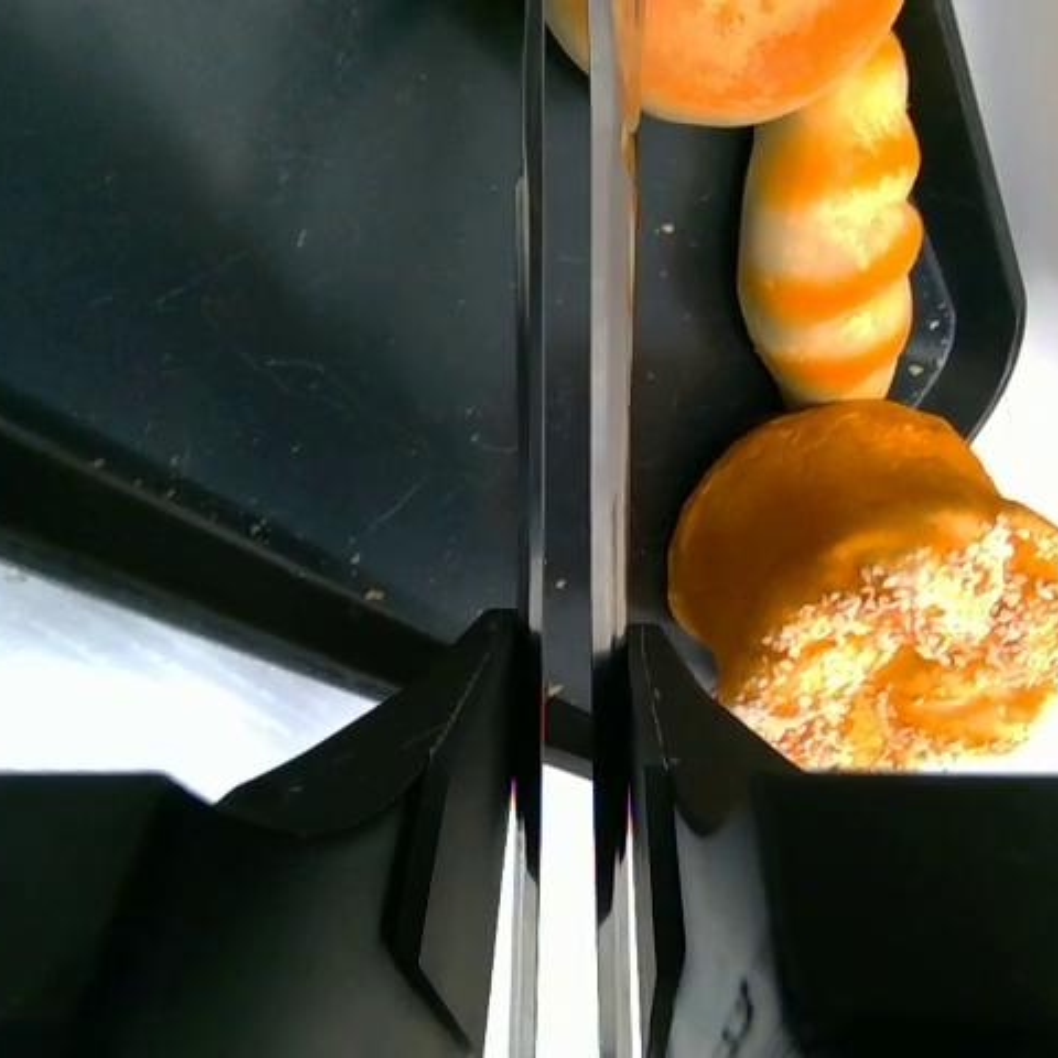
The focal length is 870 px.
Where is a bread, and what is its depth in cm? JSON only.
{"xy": [887, 611], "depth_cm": 21.8}
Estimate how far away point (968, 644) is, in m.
0.232
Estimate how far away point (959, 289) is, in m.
0.328
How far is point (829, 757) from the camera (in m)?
0.258
